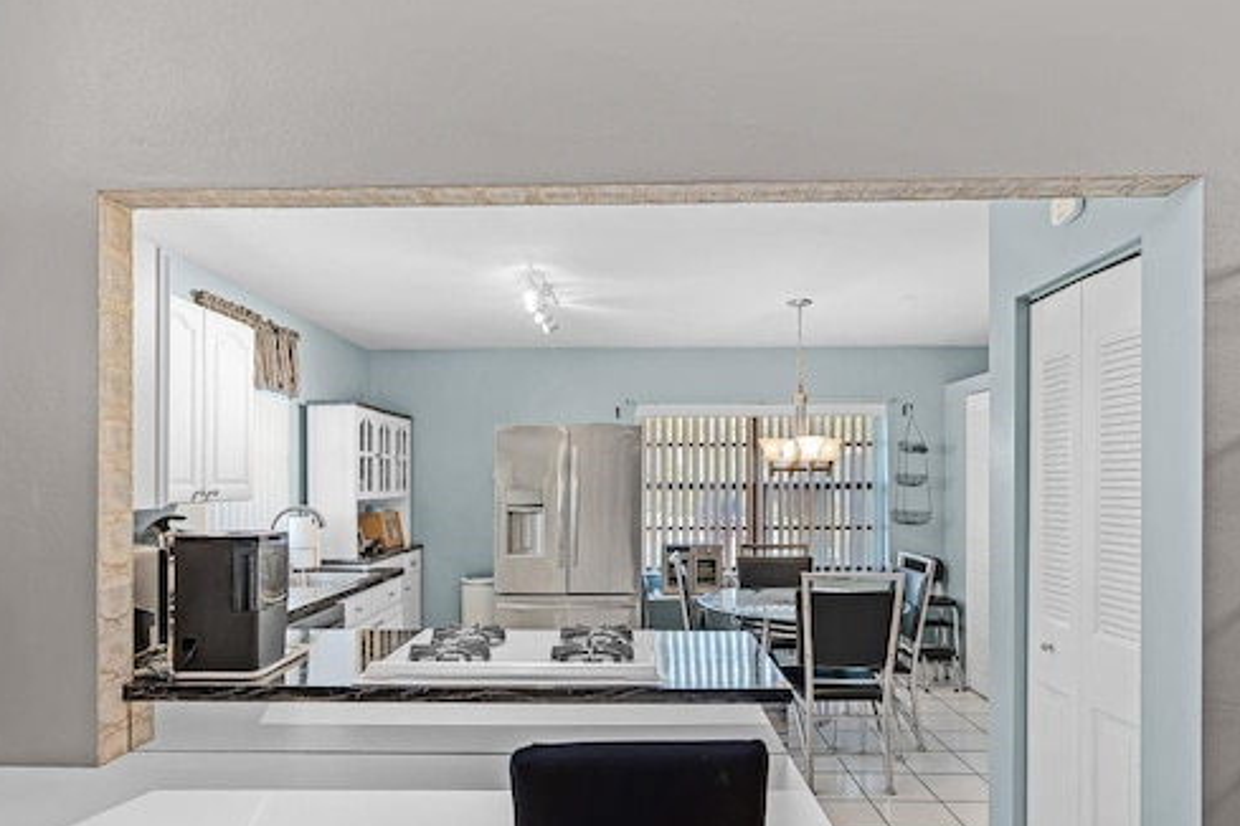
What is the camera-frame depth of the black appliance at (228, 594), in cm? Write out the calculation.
Edges: (228, 533), (228, 672)
True size parallel to the image plane ≈ 30.8 cm
Size in the image = 672 - 533 = 139 px
Focal length ≈ 1110 px
Depth = focal length * true size / size in the image = 1110 * 30.8 / 139 = 246.0 cm
